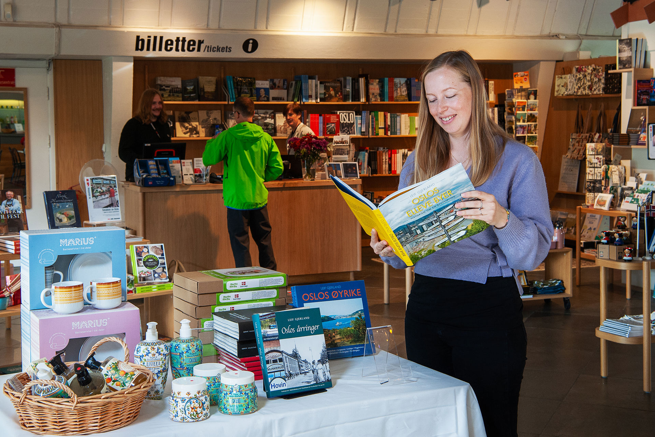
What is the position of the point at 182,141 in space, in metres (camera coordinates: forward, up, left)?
(8.21, 0.99, 1.86)

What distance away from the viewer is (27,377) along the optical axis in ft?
5.11

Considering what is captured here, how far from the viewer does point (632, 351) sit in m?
4.68

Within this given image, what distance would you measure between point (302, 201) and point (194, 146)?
7.92 feet

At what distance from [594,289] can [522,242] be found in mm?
5600

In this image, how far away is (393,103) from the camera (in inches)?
360

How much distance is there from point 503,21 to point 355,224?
4.13 meters

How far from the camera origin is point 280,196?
21.5ft

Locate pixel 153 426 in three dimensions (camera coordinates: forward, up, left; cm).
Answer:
(145, -47, 39)

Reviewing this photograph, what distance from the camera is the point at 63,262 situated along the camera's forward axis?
1932 mm

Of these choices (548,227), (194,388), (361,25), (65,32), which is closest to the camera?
(194,388)

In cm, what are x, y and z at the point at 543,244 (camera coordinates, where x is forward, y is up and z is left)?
(179, -7, -60)

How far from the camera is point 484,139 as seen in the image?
1836 millimetres

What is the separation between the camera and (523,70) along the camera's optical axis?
9461mm

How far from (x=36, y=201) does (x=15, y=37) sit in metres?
1.87

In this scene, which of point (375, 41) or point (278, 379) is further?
point (375, 41)

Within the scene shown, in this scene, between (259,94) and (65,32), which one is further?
(259,94)

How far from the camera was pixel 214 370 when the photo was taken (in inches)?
61.9

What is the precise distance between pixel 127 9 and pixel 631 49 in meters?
5.36

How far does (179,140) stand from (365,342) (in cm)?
663

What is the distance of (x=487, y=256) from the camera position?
6.04 ft

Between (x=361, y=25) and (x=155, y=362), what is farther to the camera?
(x=361, y=25)

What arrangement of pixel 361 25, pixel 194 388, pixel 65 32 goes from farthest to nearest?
pixel 361 25 → pixel 65 32 → pixel 194 388
